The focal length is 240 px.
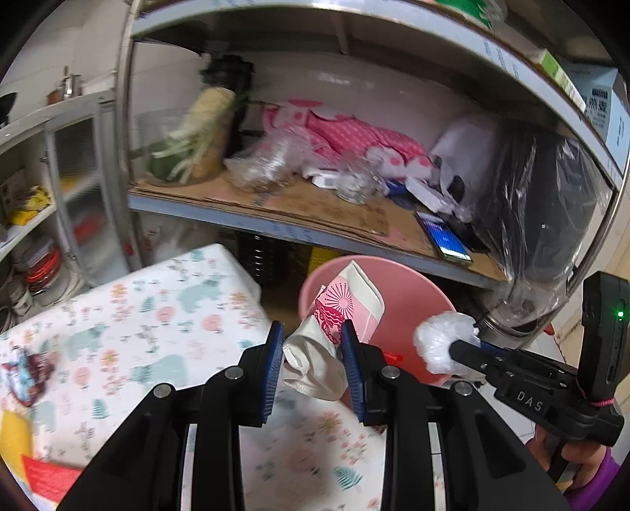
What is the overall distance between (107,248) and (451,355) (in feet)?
2.802

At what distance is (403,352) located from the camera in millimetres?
384

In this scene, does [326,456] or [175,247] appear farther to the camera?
[175,247]

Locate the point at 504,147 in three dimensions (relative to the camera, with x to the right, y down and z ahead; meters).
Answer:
(0.435, -0.272, 0.375)

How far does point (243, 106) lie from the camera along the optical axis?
1.442ft

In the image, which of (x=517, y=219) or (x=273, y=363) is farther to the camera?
(x=517, y=219)

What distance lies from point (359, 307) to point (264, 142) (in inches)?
14.76

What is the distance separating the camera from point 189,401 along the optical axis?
64mm

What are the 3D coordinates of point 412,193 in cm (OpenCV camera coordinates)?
(24.9, -18.3, 55.4)

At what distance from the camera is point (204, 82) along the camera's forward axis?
451 mm

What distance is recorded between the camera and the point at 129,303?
0.763 ft

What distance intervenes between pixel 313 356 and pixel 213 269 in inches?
8.99

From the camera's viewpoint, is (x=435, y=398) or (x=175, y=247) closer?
(x=435, y=398)

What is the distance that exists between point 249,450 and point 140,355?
145 millimetres

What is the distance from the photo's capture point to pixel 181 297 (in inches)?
10.23

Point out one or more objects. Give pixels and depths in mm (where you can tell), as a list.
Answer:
- crumpled colourful wrapper [24,370]
- floral cloth [158,315]: 235 mm
- pink bucket [429,291]: 347 mm

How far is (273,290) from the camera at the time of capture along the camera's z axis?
2.630ft

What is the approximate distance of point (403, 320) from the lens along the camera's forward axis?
39.8cm
